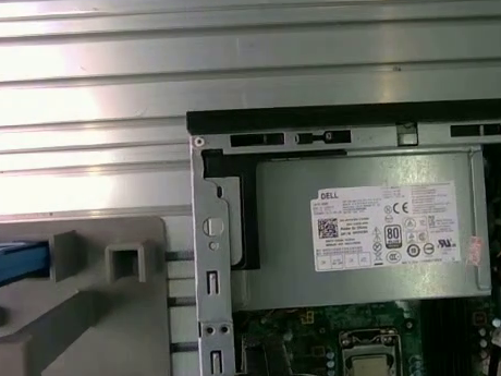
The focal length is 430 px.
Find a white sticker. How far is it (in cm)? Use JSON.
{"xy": [365, 227], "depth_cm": 22.3}
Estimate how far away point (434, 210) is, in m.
0.224
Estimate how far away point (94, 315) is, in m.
0.368
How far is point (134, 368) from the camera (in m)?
0.368
